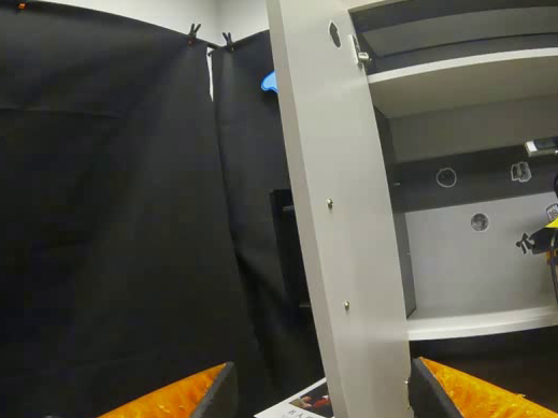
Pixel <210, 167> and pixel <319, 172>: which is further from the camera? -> Pixel <210, 167> is further.
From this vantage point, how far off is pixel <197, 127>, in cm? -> About 106.3 cm.
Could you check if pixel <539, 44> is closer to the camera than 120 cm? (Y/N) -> Y
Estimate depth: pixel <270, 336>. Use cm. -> Maybe 108.4 cm.
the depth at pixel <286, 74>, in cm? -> Around 25.1 cm.
